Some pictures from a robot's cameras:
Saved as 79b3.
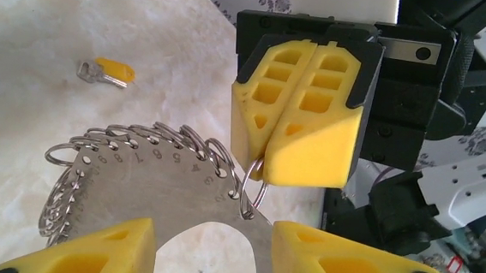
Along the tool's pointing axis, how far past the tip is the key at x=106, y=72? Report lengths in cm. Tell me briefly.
27 cm ahead.

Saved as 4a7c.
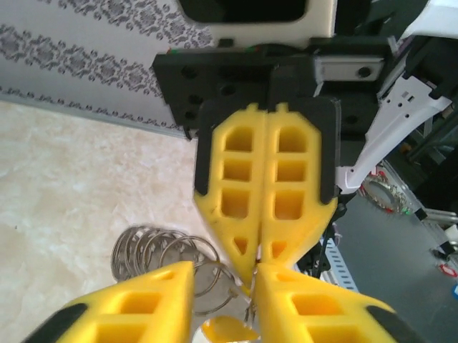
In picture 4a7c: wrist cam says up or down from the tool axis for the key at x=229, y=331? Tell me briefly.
Down, in the image.

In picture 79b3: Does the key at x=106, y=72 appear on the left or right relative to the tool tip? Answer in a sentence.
For the key at x=106, y=72, it's left.

